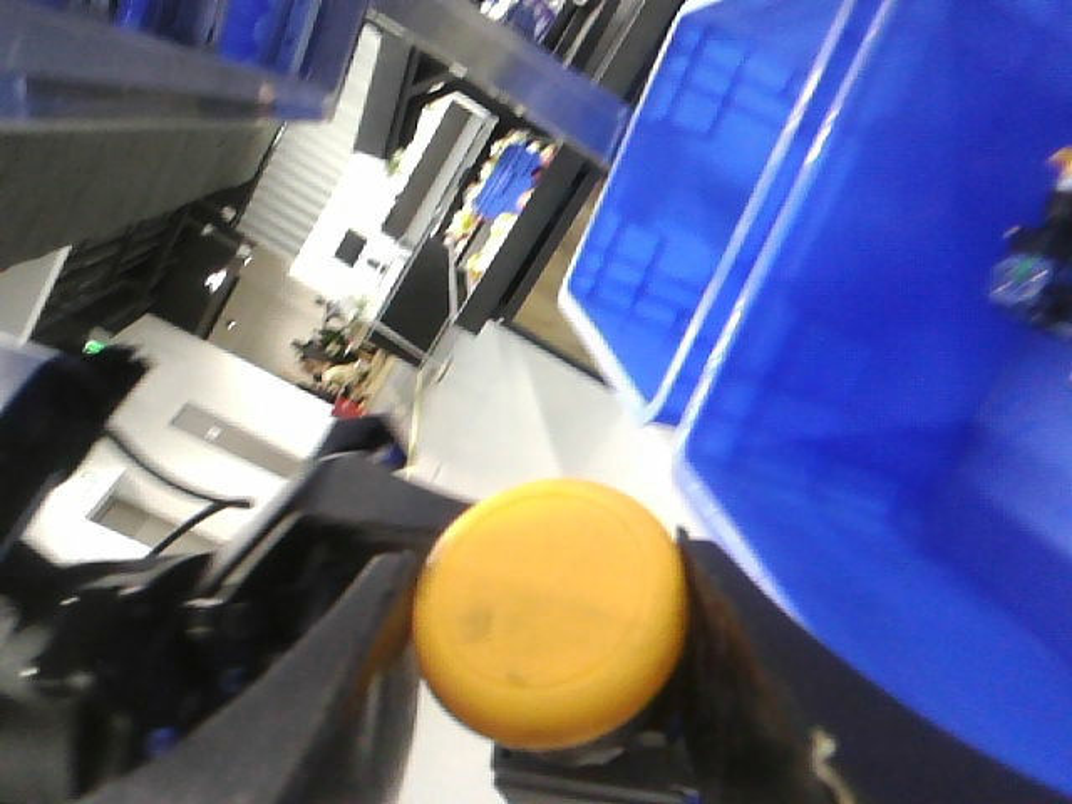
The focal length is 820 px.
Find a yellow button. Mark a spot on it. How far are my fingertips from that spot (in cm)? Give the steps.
Where the fingertips would meet: pixel (552, 609), depth ≈ 11.7 cm
Yellow button: pixel (553, 607), depth ≈ 10.7 cm
Ahead = object depth − fingertip depth = 10.7 − 11.7 = -1.0 cm
Right of the fingertips ≈ 0.0 cm
Down from the fingertips ≈ -0.3 cm
Distance = √(ahead² + right² + down²) = √((-1.0)² + 0.0² + (-0.3)²) = 1.0 cm
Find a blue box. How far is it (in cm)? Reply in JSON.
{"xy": [876, 427], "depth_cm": 47.9}
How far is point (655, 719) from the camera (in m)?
0.112
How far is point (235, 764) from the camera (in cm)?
6.8
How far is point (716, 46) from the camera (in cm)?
85.9
